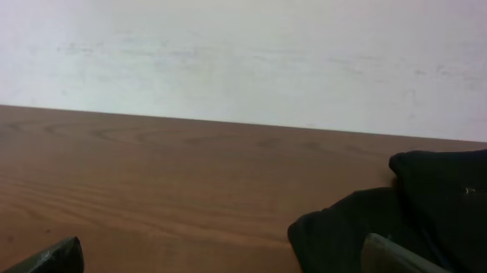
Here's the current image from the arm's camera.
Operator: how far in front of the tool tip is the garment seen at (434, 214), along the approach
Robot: around 19.9 centimeters
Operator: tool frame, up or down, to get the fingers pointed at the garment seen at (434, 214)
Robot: down
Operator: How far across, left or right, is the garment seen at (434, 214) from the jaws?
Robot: 24.9 centimeters right
